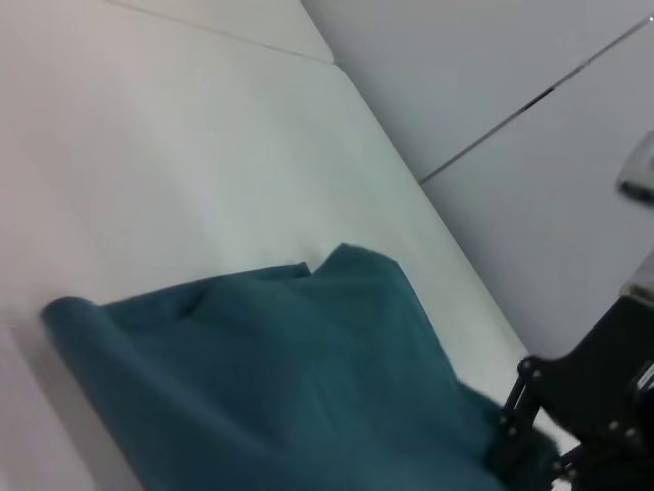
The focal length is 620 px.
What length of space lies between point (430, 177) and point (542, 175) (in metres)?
0.145

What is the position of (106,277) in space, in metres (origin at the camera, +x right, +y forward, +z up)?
(-0.118, 0.345, -0.016)

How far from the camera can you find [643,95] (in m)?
0.737

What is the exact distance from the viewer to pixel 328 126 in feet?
2.355

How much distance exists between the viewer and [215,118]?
1.743 ft

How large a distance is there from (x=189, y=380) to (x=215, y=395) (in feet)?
0.051

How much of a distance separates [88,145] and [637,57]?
0.638 meters

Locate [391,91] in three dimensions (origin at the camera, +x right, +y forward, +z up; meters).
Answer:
(0.100, 0.876, 0.222)

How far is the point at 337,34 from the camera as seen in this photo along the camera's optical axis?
89.9 centimetres

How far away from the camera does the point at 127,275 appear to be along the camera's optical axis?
1.170ft

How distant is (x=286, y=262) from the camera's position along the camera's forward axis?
492 millimetres

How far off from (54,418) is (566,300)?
689 millimetres

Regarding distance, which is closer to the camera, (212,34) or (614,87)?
(212,34)

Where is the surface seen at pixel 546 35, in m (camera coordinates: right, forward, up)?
(0.278, 0.776, 0.265)

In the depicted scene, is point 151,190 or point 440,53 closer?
point 151,190

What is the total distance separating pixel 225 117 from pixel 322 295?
0.199 m

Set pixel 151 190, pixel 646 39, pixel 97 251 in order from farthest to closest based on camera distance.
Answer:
pixel 646 39, pixel 151 190, pixel 97 251

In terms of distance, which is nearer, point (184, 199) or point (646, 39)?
point (184, 199)

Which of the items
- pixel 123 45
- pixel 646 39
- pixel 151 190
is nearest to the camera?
pixel 151 190

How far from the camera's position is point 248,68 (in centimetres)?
64.0

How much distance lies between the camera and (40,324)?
0.979 feet

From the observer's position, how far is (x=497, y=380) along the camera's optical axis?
0.685 meters

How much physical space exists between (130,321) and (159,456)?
0.260 ft
